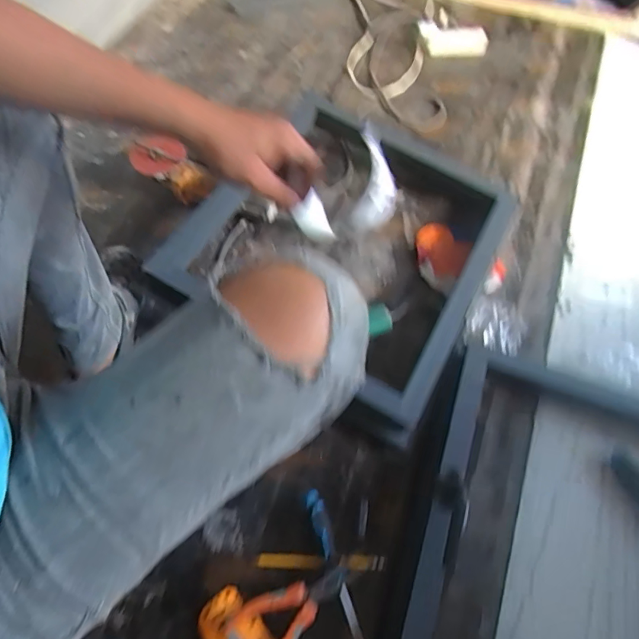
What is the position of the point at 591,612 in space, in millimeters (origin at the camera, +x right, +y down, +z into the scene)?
(358, 387, 610)

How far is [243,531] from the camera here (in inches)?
24.91

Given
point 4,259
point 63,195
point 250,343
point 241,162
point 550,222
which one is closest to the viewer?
point 250,343

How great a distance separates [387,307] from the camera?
793 mm

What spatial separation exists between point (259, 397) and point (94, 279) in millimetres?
458

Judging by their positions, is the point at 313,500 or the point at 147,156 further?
the point at 147,156

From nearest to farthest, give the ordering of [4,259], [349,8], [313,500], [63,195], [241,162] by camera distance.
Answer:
[241,162]
[4,259]
[63,195]
[313,500]
[349,8]

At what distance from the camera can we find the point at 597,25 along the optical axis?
1364 mm

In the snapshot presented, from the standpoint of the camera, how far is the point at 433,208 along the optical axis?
1038mm

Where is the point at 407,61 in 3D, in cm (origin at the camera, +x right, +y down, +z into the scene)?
(22.5, -66.6, 120.0)

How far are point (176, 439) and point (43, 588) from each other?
131 mm

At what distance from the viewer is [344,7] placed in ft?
4.596

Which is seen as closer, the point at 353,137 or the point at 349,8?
the point at 353,137

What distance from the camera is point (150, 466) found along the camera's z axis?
0.284 meters

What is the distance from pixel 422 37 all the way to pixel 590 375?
3.328 feet

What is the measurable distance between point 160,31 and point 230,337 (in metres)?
1.343

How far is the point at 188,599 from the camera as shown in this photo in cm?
58.8

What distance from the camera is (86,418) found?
0.298 meters

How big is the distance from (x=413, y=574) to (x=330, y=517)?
13.0cm

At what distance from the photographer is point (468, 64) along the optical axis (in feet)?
4.004

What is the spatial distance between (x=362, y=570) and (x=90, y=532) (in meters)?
0.440

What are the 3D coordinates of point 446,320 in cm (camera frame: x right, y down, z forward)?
(20.5, 0.3, 75.0)

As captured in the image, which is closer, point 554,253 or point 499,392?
point 499,392
